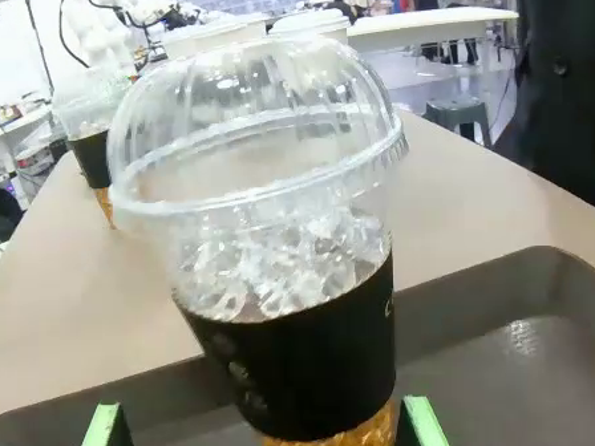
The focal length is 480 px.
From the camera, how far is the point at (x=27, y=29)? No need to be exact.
Around 2.24 m.
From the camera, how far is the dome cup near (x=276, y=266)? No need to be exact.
Around 0.13 m.
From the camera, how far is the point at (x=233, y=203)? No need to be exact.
Around 0.11 m.
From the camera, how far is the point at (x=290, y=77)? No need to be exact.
Around 0.12 m.
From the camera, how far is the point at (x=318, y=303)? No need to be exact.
Around 0.13 m.
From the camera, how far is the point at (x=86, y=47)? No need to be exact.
Around 2.24 m.
